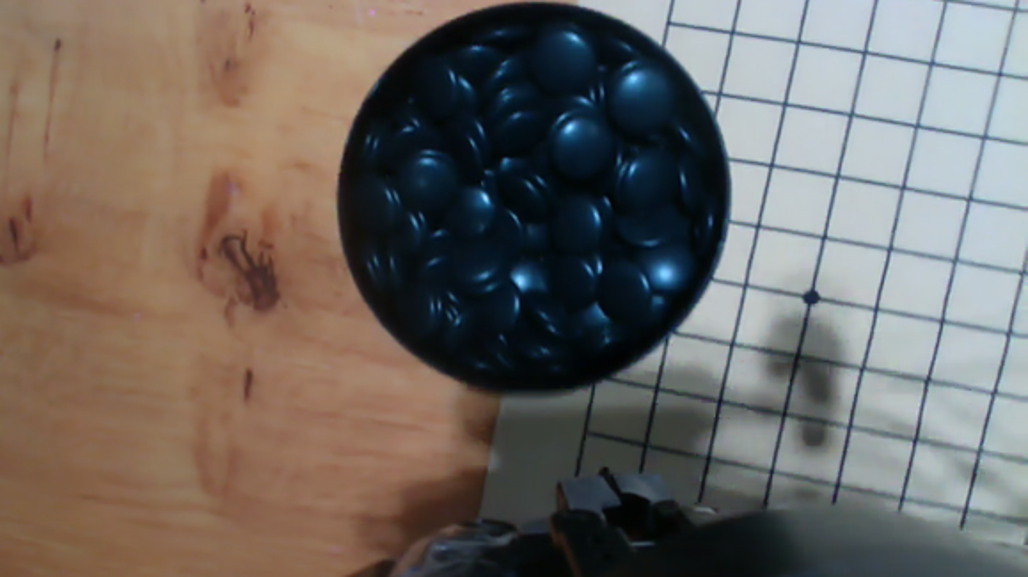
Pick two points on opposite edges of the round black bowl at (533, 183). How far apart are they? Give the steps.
Actual span ≈ 12.7 cm
Edge pixels: (340, 197), (727, 197)
Span in pixels = 727 − 340 = 387 px
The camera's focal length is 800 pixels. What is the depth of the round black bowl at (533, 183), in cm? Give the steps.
Depth = focal length × actual span / span in pixels = 800 × 12.7 / 387 = 26.3 cm
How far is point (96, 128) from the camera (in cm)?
33.0
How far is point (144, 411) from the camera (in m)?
0.337
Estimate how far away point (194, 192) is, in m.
0.328
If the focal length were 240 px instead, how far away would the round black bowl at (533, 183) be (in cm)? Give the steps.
Depth = focal length × actual span / span in pixels = 240 × 12.7 / 387 = 7.9 cm
